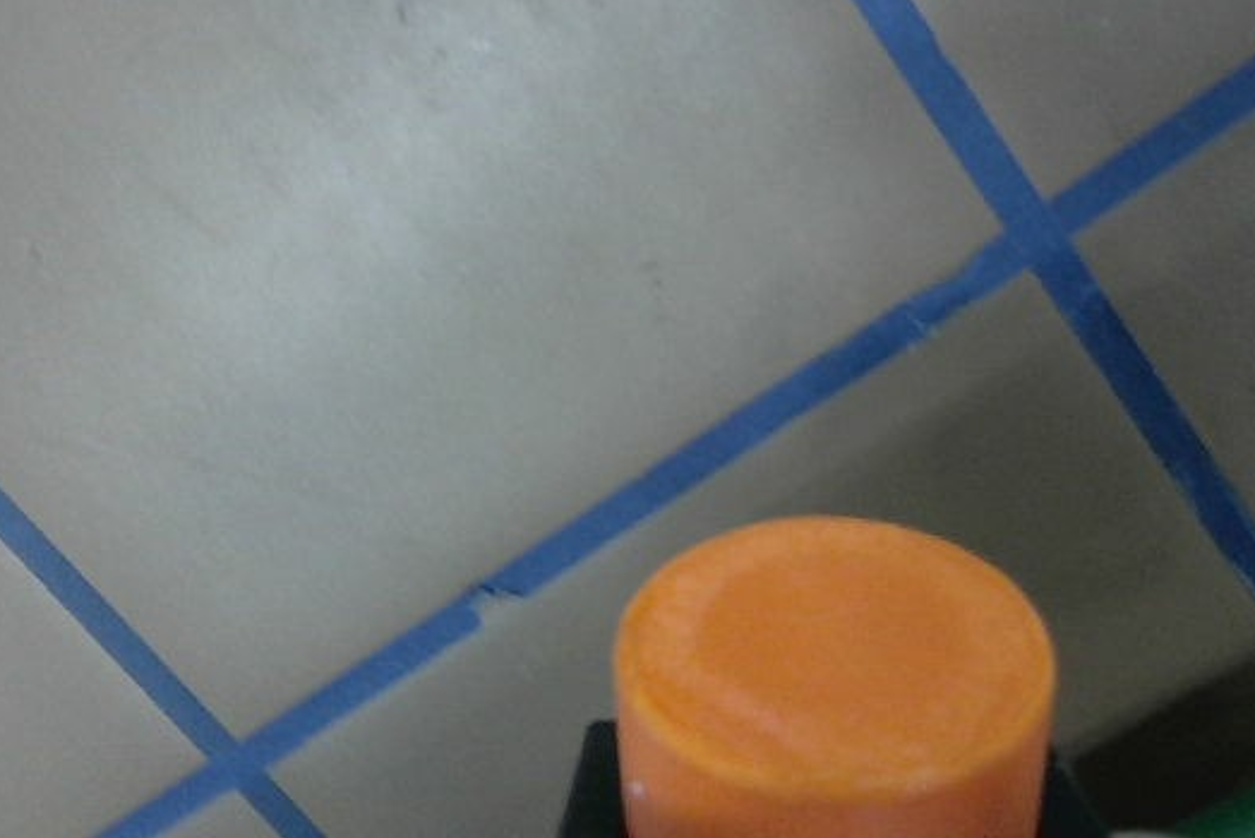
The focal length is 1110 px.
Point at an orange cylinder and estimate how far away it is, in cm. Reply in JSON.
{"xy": [836, 678], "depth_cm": 11.9}
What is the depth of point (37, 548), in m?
0.273
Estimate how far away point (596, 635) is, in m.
0.274
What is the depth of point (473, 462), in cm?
26.3
